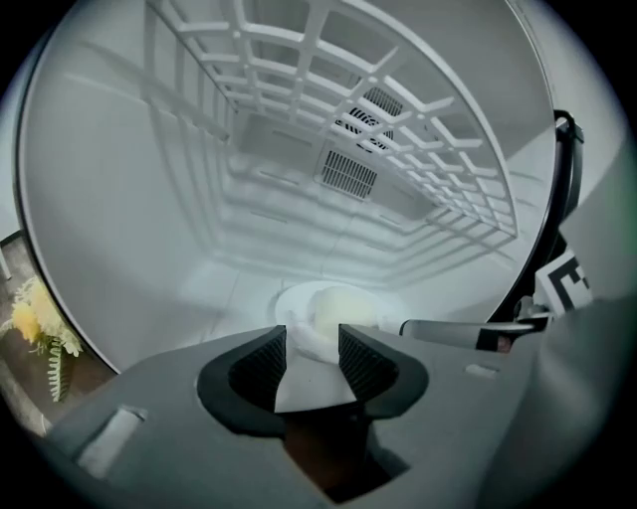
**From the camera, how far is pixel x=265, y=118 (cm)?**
15.3 cm

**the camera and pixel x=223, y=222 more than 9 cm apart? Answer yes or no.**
Yes

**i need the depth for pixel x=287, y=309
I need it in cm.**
17.2 cm

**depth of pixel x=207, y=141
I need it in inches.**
4.1 in

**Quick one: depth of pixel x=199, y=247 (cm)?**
15.8 cm

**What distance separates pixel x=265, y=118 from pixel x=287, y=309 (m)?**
0.251 m

